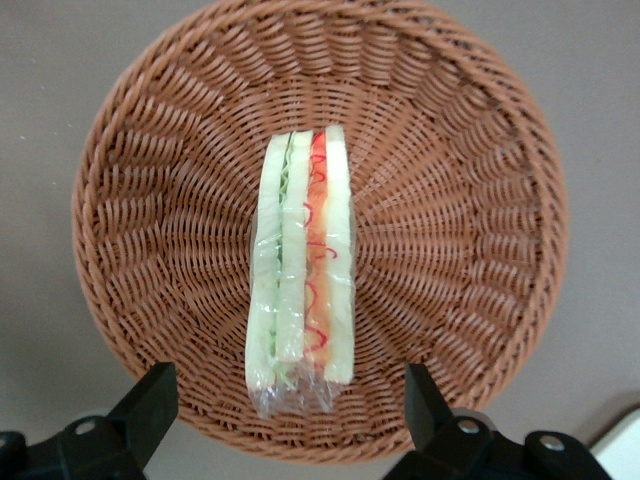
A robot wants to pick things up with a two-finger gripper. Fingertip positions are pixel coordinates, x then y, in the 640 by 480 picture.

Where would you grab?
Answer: [[228, 258], [375, 252]]

